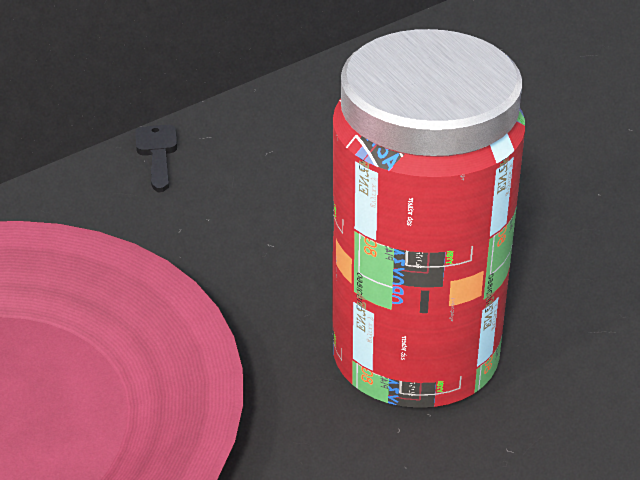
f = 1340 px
the jar at (424,214) distance from the key at (158,148) (millimetres): 239
the jar at (424,214) observed depth (millimetres): 474
distant one of the key at (158,148), the point at (35,471): key at (158,148)
viewer distance to the point at (494,226) (millimetres): 489
viewer distance to the point at (128,404) (millimetres): 541
more remote of the point at (330,86) and the point at (183,320): point at (330,86)
the point at (494,226) distance from the point at (128,404) (millimetres): 166
distance from camera to the point at (421,360) (millimetres): 520
